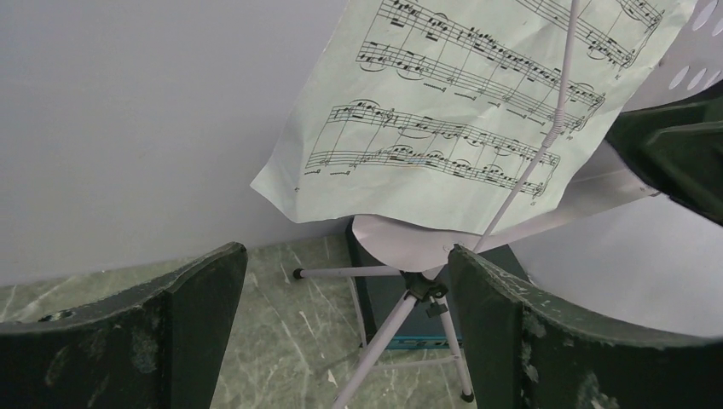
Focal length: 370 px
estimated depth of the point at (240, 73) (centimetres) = 49.5
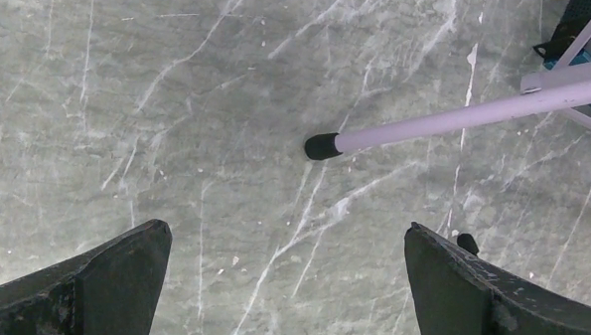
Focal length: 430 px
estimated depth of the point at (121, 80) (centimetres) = 29.0
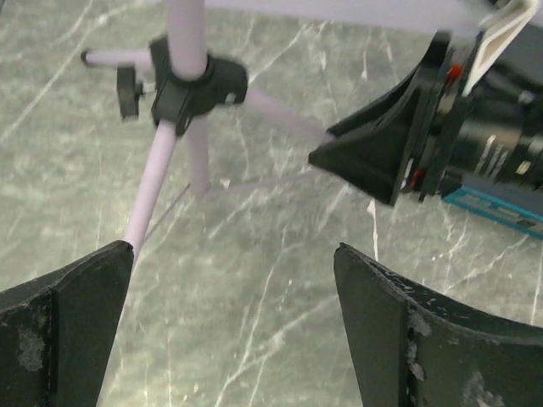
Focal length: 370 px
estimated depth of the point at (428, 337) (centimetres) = 7.5
